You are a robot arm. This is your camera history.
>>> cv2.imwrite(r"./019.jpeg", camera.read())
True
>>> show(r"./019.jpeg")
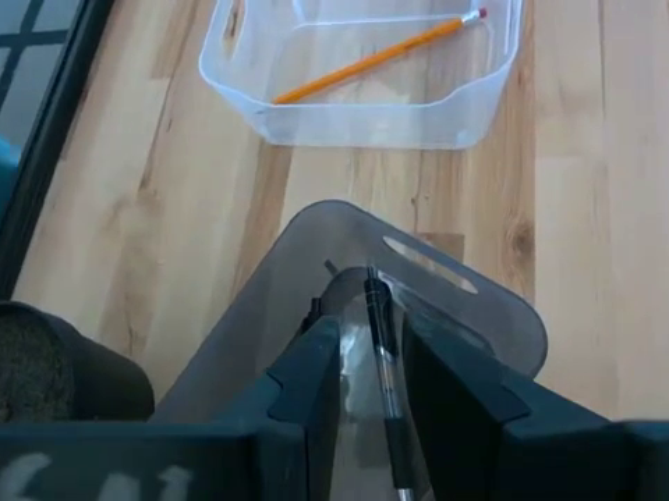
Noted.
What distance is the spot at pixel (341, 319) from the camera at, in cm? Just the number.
29.9

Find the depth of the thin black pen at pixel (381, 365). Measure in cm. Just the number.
28.3

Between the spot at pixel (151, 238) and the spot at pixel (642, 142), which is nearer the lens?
spot at pixel (642, 142)

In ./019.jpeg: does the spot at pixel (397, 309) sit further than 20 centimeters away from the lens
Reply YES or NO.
YES

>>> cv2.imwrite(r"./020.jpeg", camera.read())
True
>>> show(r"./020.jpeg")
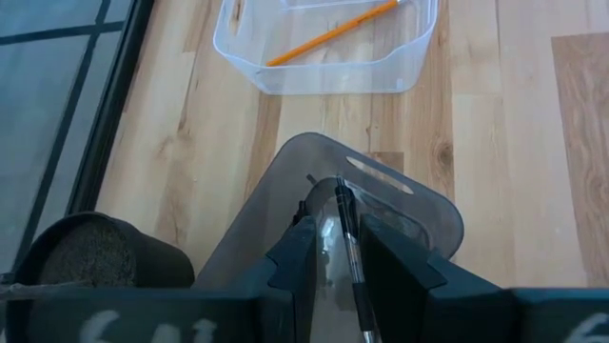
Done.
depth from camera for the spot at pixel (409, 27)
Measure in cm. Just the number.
33.2

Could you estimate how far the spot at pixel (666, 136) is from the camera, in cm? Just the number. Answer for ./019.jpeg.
29.5

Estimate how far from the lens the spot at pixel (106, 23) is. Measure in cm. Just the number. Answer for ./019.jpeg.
45.6

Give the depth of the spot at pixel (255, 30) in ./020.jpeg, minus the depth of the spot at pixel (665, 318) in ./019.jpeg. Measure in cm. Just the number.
12.9

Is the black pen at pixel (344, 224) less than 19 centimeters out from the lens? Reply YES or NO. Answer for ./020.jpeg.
NO

